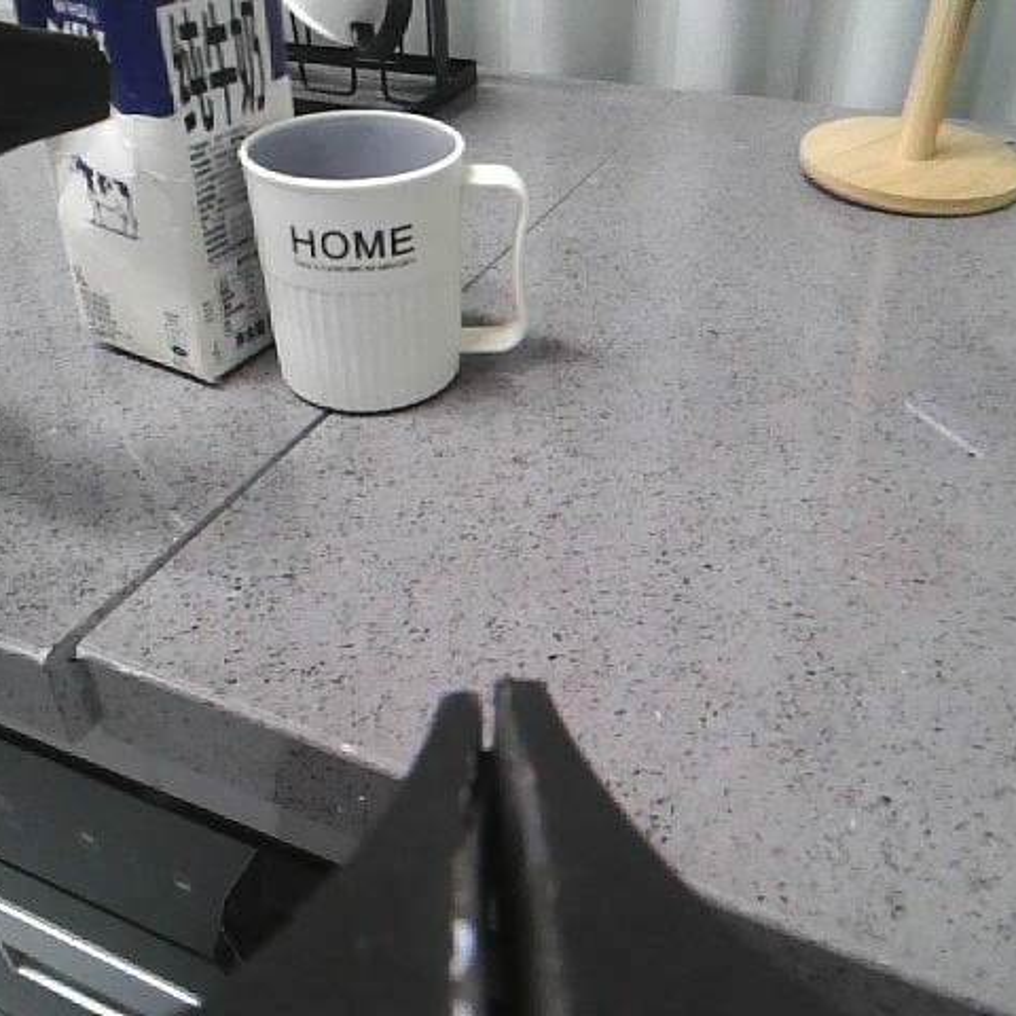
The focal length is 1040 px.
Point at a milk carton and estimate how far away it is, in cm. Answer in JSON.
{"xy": [153, 212], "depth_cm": 38.9}
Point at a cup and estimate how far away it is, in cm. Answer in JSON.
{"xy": [356, 189], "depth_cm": 35.6}
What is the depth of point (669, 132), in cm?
68.3
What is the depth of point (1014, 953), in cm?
23.6
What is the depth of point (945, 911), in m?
0.244
